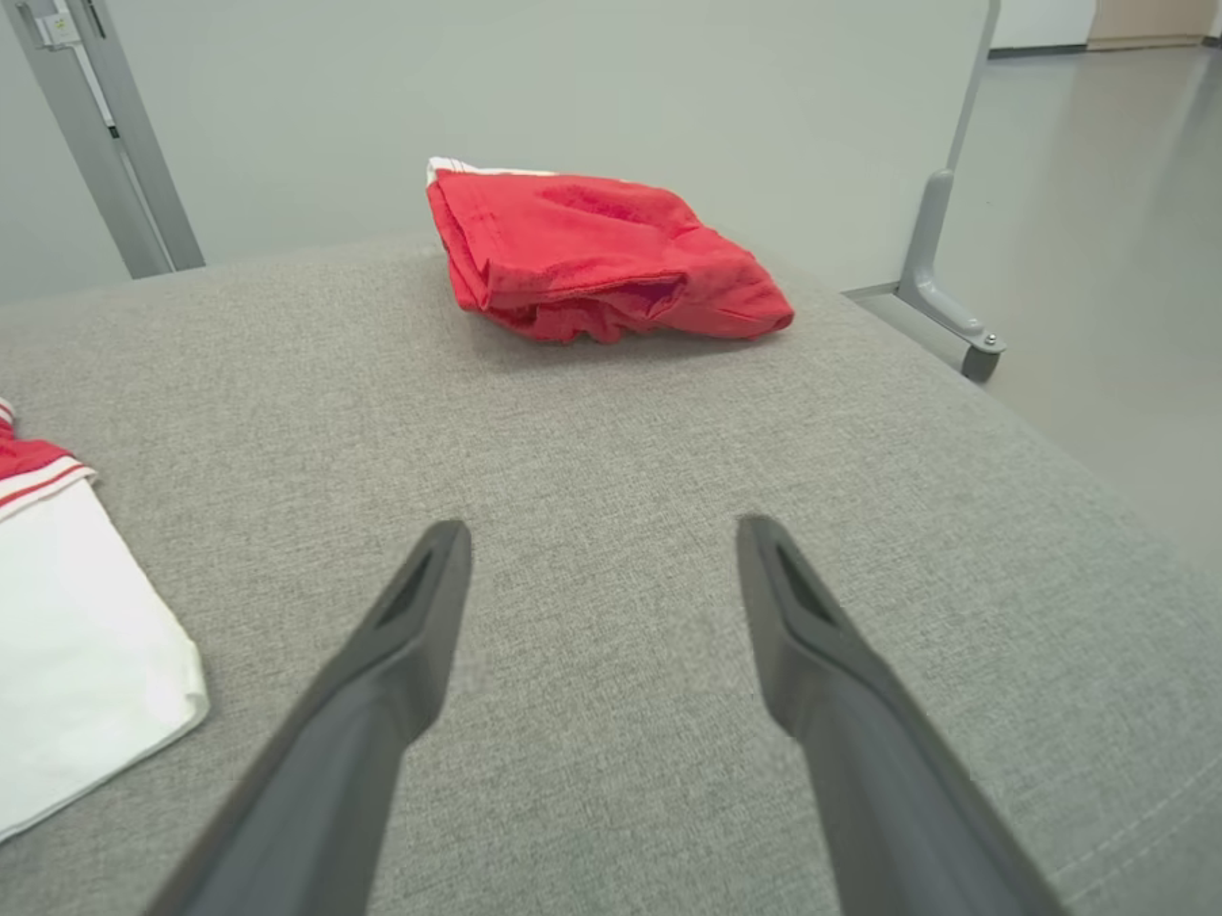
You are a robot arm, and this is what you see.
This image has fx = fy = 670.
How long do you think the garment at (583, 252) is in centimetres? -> About 15.5 centimetres
